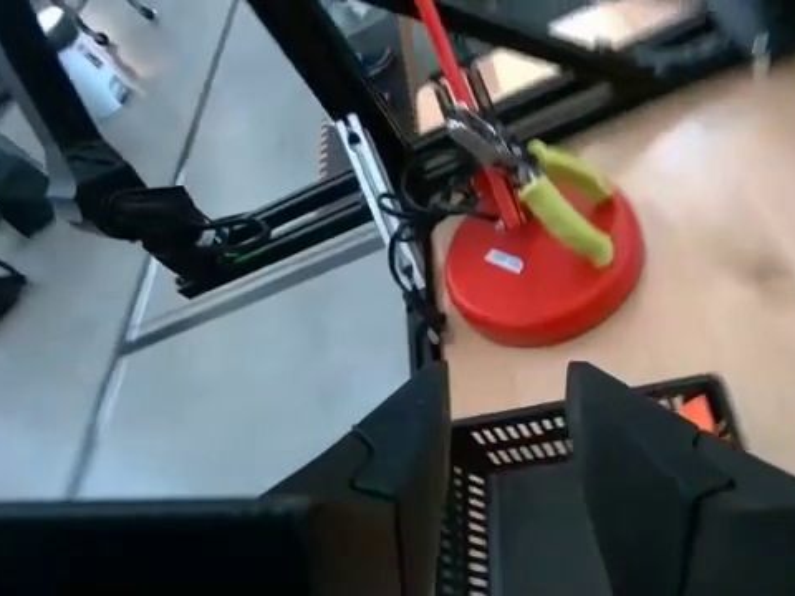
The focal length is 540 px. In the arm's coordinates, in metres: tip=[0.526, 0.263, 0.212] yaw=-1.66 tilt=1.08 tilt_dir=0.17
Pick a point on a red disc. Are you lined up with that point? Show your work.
Red disc: pixel (542, 264)
Spot straight below the gripper: (678, 578)
Offset right in the picture ≈ -0.042 m
Offset up in the picture ≈ 0.194 m
Picture right, in the arm's axes = (cos(yaw), sin(yaw)) = (cos(-1.66), sin(-1.66)) = (-0.089, -0.996)
Picture up, in the arm's axes = (-sin(yaw), cos(yaw)) = (0.996, -0.089)
Move = offset right · picture right + offset up · picture up = -0.042 · (-0.089, -0.996) + 0.194 · (0.996, -0.089) = (0.197, 0.025) m
Target = tip + move = (0.526, 0.263) + (0.197, 0.025) = (0.723, 0.288) m
Distance to move = √(0.197² + 0.025²) = 0.199 m
Lined up (within 0.02 m)? 0.199 ≥ 0.02, so no
